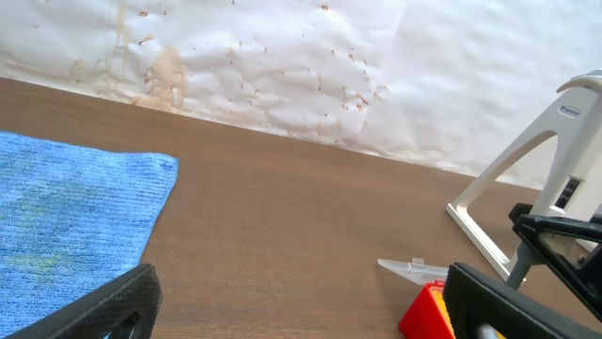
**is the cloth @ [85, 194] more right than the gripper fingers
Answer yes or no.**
No

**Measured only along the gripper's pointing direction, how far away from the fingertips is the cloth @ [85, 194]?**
200mm

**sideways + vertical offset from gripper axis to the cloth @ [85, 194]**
244mm left / 98mm down

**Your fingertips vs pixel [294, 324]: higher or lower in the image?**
Higher

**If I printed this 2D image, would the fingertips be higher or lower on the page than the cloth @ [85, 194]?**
Lower

